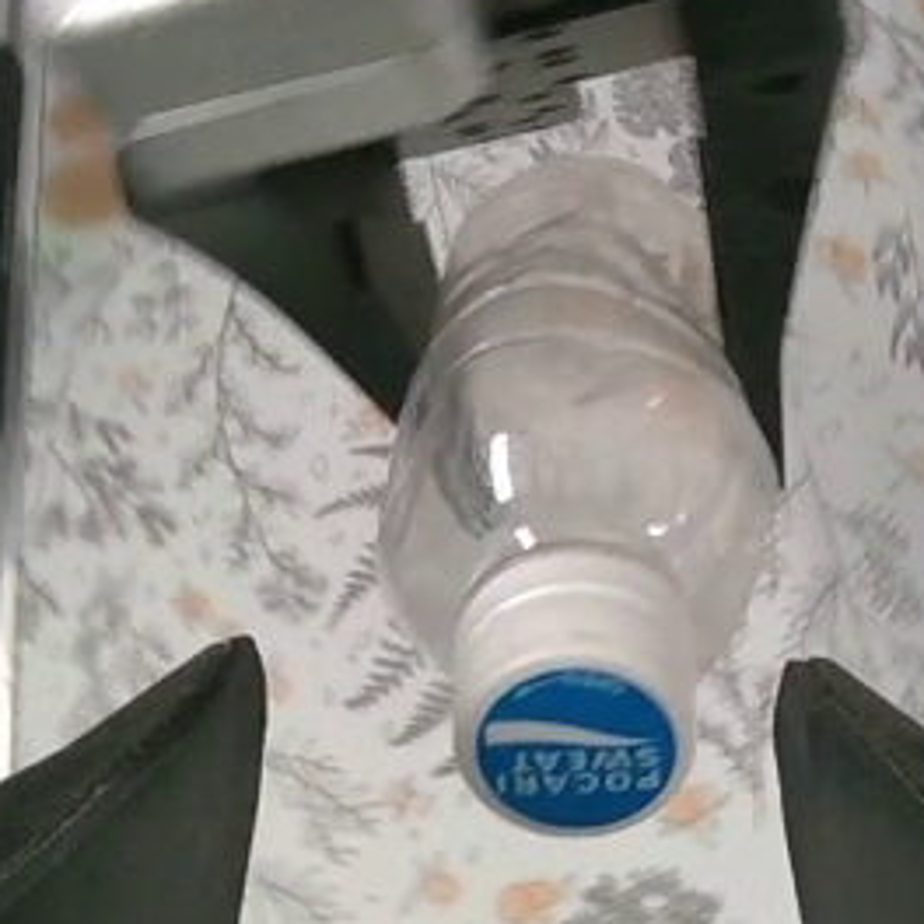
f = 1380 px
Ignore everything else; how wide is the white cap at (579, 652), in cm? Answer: 2.9
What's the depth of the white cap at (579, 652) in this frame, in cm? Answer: 16.1
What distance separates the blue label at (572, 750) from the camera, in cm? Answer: 16.5
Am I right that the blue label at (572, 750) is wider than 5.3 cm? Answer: no
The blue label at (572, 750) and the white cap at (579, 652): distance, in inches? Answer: 0.5
